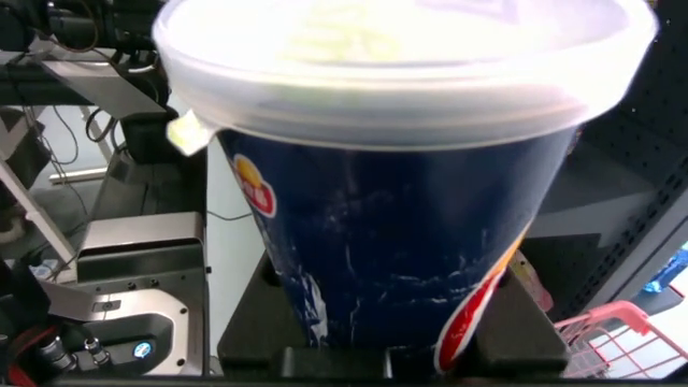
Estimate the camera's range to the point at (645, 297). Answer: About 63.8 cm from the camera.
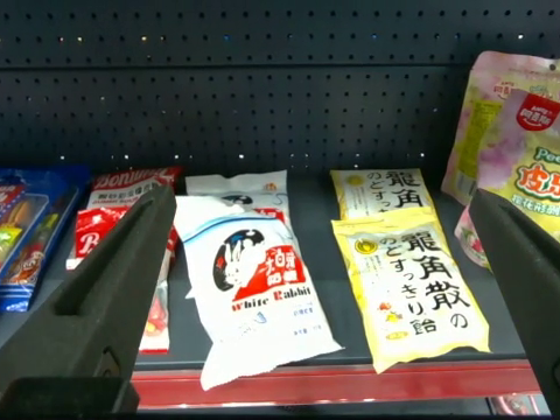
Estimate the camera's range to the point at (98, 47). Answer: About 38.4 cm from the camera.
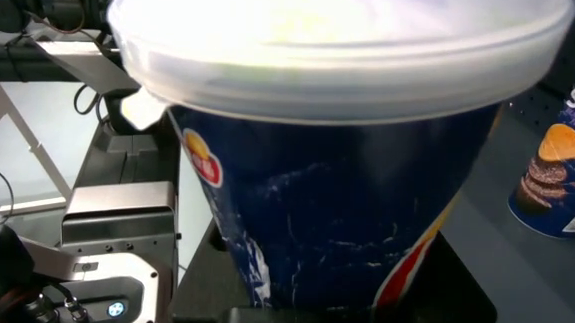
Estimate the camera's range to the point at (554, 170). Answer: About 26.4 cm from the camera.
